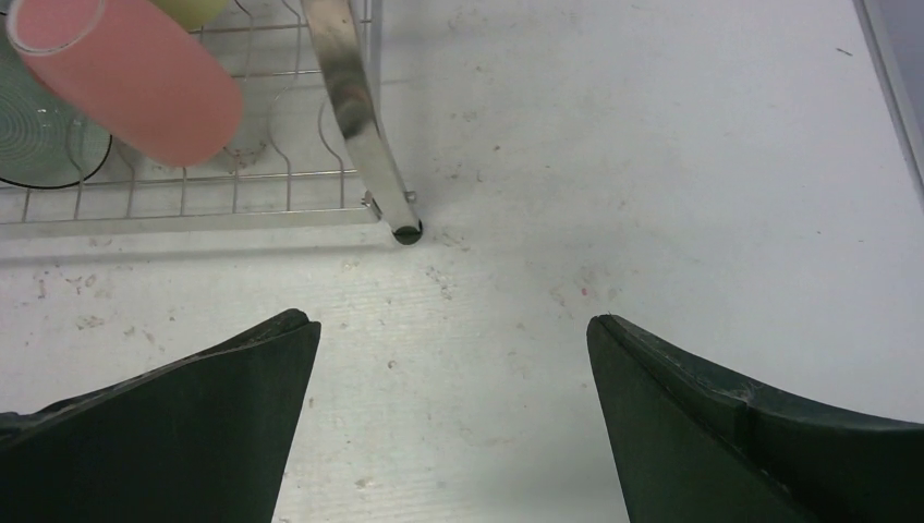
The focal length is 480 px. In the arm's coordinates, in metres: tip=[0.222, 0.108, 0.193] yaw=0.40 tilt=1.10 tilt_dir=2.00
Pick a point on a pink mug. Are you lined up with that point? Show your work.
Pink mug: pixel (107, 49)
Going straight down, the gripper lands at: (466, 347)
Offset right in the image ≈ -0.183 m
Offset up in the image ≈ 0.146 m
Image right, in the arm's axes = (cos(yaw), sin(yaw)) = (cos(0.40), sin(0.40)) = (0.921, 0.389)
Image up, in the arm's axes = (-sin(yaw), cos(yaw)) = (-0.389, 0.921)
Move = offset right × image right + offset up × image up = -0.183 × (0.921, 0.389) + 0.146 × (-0.389, 0.921) = (-0.225, 0.063) m
Goal = tip + move = (0.222, 0.108) + (-0.225, 0.063) = (-0.003, 0.171) m
Distance to move = √((-0.225)² + 0.063²) = 0.234 m
Lined up (within 0.02 m)? 0.234 ≥ 0.02, so no
